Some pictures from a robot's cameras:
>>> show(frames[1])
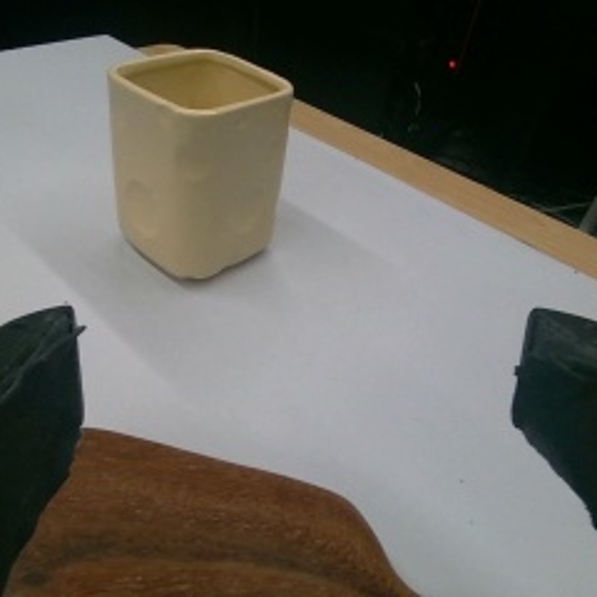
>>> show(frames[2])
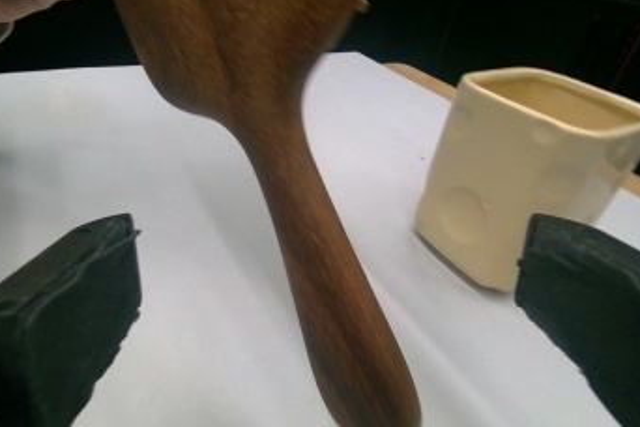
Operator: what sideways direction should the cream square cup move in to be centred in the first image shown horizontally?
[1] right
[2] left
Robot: 1
